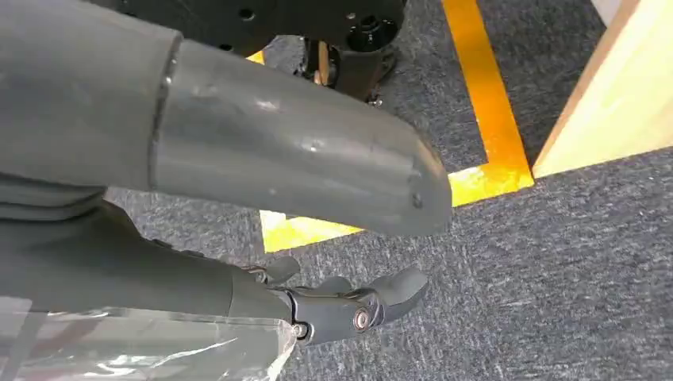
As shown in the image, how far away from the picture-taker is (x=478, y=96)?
0.67 meters

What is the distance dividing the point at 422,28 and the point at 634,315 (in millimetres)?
644

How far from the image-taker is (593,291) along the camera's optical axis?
1.782ft

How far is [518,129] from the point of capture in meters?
0.63

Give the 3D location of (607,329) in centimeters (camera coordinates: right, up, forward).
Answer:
(42.0, -21.3, 52.7)

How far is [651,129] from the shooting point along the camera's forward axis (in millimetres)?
459

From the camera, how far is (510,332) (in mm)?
572

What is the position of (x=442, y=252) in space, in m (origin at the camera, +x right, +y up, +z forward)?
(0.195, -0.111, 0.636)

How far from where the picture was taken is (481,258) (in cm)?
61.1

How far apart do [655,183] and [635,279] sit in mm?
156

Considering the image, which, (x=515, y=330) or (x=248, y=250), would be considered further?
(x=248, y=250)

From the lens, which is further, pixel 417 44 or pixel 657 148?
pixel 417 44

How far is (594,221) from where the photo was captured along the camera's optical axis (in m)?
0.56

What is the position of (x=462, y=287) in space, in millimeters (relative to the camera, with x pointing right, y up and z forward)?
(224, -170, 612)

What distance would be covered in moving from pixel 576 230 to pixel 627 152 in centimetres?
14.5

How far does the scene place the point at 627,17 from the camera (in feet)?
0.78

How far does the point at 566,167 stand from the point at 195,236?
2.553 ft

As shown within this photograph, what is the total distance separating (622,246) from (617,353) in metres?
0.16

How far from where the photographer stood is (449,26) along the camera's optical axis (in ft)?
2.36

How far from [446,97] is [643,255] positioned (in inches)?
16.55
